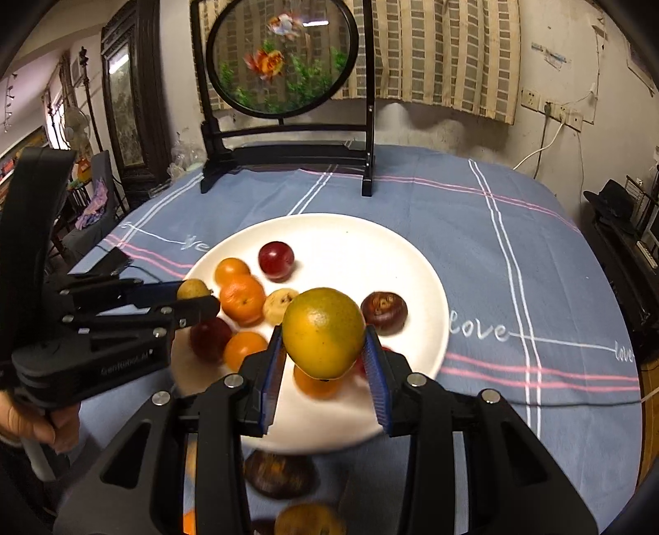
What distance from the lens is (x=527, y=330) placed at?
0.627 feet

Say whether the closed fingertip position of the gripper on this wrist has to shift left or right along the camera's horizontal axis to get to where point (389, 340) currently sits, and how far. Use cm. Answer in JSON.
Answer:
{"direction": "right", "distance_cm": 5.3}

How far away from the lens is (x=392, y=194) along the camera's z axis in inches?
15.81

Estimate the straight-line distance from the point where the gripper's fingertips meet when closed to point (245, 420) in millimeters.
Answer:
73

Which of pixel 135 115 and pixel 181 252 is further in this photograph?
pixel 135 115

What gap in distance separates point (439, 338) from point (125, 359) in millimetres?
200

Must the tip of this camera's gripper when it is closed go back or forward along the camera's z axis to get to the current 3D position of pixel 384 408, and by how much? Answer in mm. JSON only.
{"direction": "back", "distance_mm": 60}

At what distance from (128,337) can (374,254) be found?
0.24 metres

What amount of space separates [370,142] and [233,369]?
1.336 feet

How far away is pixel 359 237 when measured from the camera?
0.29 m

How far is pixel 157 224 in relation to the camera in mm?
390

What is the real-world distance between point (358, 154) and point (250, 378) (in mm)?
445

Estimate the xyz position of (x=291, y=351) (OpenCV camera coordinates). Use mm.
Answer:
(-15, 35, 102)

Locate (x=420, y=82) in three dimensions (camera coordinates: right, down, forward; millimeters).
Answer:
(343, -677, 693)

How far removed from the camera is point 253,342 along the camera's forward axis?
177mm

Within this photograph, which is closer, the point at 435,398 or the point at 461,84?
the point at 435,398

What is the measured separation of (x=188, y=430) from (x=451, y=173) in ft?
1.75

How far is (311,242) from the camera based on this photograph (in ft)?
0.98

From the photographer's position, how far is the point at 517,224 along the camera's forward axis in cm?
30.7

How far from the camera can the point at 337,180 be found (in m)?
0.46

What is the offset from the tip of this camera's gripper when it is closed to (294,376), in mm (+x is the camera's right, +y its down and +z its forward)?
(-24, 42, 41)

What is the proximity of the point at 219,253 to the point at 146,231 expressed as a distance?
234 mm

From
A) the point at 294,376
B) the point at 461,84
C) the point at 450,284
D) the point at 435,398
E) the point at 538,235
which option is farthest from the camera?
the point at 461,84

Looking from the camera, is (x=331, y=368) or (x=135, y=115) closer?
(x=331, y=368)

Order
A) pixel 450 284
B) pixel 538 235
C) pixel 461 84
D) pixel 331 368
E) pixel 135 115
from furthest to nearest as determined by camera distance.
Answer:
pixel 135 115 → pixel 461 84 → pixel 538 235 → pixel 450 284 → pixel 331 368

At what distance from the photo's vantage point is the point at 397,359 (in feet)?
0.29

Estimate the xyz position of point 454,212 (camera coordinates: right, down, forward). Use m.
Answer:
(0.193, -0.086, 0.342)
